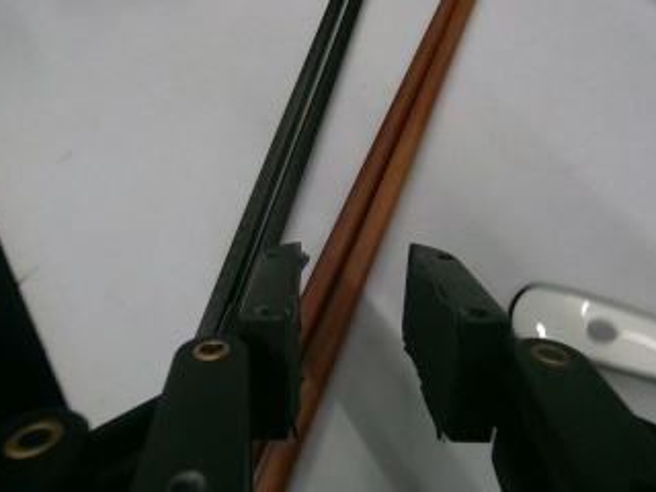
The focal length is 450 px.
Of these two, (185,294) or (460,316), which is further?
(185,294)

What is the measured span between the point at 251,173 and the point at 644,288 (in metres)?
0.118

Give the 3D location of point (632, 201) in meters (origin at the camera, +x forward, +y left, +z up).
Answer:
(0.133, -0.089, 0.013)

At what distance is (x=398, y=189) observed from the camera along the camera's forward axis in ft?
0.453

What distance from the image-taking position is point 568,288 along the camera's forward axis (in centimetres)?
12.5

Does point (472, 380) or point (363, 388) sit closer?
point (472, 380)

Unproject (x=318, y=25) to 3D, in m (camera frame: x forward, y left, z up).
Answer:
(0.166, 0.004, 0.082)

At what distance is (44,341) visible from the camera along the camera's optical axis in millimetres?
127

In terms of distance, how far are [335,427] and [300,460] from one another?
0.012 meters

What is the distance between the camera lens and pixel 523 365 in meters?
0.062

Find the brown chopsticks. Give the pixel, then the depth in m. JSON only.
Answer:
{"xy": [388, 193], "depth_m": 0.136}

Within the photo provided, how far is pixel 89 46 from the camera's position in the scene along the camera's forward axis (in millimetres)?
173

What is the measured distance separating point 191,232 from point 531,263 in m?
0.101

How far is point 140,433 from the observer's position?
0.060 meters

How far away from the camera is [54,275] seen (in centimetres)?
13.5

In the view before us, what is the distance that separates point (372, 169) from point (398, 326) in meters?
0.050

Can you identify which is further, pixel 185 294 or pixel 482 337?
pixel 185 294

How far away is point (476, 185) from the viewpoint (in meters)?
0.138
